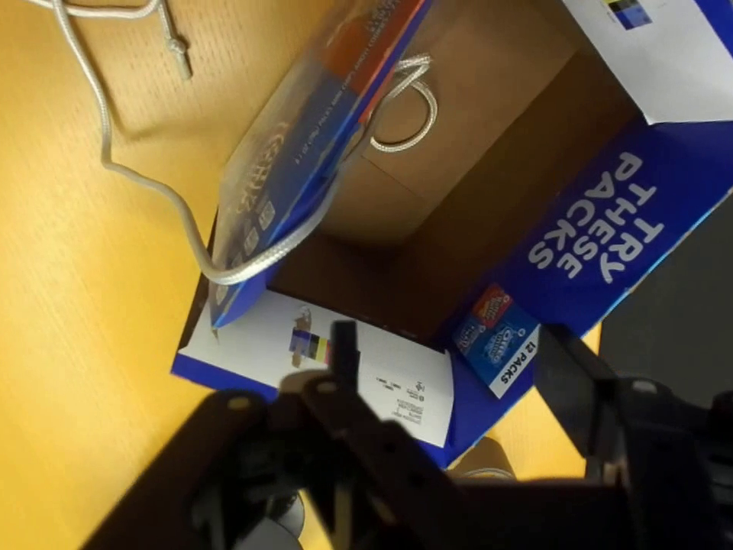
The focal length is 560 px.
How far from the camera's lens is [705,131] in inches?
10.93

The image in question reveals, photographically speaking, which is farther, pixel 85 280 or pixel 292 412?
pixel 85 280

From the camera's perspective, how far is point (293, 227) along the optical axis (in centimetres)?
23.6

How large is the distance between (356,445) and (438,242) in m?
0.358

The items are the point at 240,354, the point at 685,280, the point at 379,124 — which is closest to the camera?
the point at 240,354

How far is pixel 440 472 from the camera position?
3.54 inches

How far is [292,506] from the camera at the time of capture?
0.599 m

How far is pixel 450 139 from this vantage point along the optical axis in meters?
0.445

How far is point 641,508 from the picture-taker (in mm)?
80

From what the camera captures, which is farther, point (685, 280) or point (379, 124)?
point (685, 280)

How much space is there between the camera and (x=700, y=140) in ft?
0.909

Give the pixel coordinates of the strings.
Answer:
(224, 276)

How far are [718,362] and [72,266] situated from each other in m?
2.063

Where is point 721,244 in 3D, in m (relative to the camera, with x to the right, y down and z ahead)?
(1.048, -0.091, 1.696)

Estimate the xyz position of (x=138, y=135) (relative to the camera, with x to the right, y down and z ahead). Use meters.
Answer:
(-0.175, -0.107, 0.425)

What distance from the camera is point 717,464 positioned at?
0.381 ft

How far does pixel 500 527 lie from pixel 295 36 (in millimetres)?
390

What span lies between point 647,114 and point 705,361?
193.6 cm
